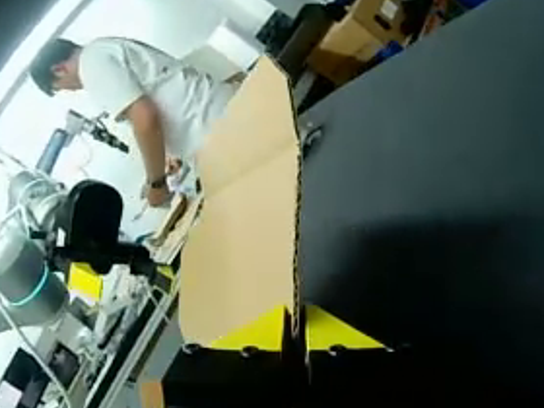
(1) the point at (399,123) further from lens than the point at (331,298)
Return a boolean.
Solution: true
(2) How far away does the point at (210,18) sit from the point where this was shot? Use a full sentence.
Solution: The estimated depth of the point at (210,18) from the camera is 11.2 feet.
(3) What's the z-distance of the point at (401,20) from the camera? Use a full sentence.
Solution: From the viewpoint of this photo, the point at (401,20) is 6.2 feet away.
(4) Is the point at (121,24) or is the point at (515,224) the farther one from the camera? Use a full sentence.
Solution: Of the point at (121,24) and the point at (515,224), the camera is farther from the point at (121,24).
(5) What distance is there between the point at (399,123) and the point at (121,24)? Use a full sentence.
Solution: The direct distance between the point at (399,123) and the point at (121,24) works out to 11.4 feet.
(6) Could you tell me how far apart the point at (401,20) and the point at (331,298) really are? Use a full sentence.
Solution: The segment joining the point at (401,20) and the point at (331,298) has a length of 6.5 feet.
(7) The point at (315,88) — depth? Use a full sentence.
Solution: The point at (315,88) lies at roughly 7.7 feet from the camera.
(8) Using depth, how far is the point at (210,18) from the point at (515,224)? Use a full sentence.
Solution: The 3D distance between the point at (210,18) and the point at (515,224) comes to 12.2 feet.
